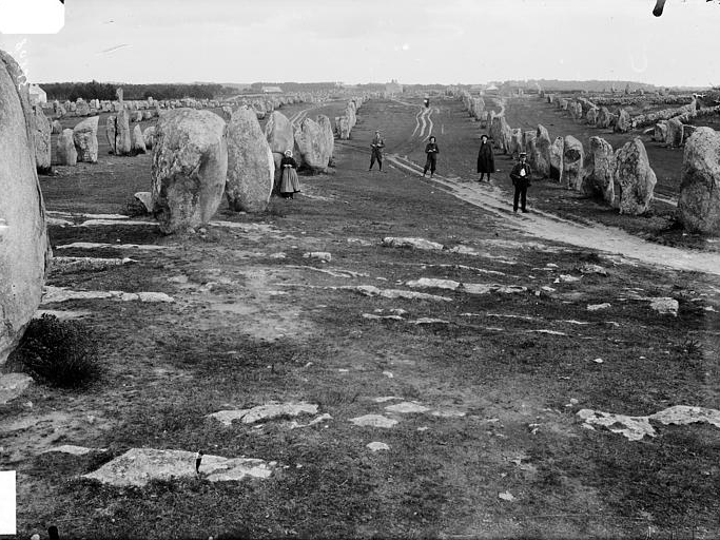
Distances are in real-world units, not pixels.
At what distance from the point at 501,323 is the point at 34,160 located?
22.5ft

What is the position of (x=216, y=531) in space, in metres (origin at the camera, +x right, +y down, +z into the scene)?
(-1.06, 1.93, 5.17)

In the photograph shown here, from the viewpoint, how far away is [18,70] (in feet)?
29.1

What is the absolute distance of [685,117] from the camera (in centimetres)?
4392

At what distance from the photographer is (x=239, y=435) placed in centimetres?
669

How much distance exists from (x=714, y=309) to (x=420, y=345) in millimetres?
5595

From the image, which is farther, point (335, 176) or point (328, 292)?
point (335, 176)

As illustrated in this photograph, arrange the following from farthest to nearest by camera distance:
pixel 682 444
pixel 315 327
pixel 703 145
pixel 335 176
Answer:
pixel 335 176 > pixel 703 145 > pixel 315 327 > pixel 682 444

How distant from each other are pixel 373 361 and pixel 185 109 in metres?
8.91

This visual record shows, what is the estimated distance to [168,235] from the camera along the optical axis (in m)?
14.9

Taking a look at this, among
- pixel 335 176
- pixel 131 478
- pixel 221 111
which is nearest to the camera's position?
pixel 131 478

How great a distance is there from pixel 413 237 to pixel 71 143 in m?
17.2

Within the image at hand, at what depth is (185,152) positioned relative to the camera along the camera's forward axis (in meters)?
14.5

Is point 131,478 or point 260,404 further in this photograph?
point 260,404

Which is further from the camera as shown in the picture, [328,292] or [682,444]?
[328,292]

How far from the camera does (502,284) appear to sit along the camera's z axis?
13.3 m

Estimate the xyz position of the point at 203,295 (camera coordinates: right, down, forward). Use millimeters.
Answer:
(-2479, 410, 11119)

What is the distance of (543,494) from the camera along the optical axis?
5.93 m

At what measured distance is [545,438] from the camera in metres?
6.93

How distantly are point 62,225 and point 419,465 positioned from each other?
40.2ft

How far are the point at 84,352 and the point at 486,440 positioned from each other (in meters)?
4.54

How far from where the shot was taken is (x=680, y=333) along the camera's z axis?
1048cm

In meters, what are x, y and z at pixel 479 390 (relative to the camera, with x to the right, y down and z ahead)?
(1.37, 1.39, 8.07)
